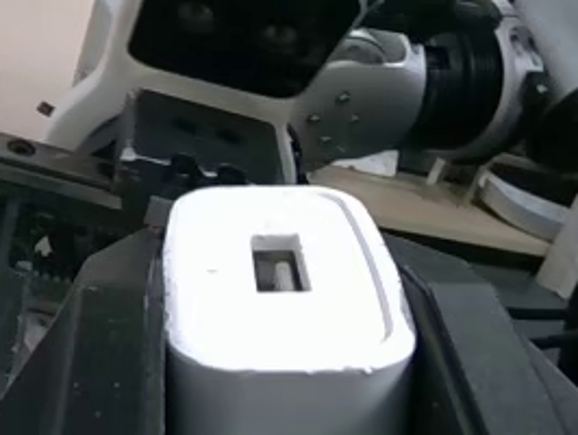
Which is further into the scene, the surface at x=174, y=185 or the surface at x=151, y=392?
1) the surface at x=174, y=185
2) the surface at x=151, y=392
1
Compared with the surface at x=416, y=251, is the white charger at pixel x=283, y=388 farther from the camera?
1) No
2) Yes
1
Which of the surface at x=274, y=396 and the surface at x=22, y=238 is at the front, depth-wise?
1) the surface at x=274, y=396
2) the surface at x=22, y=238
1
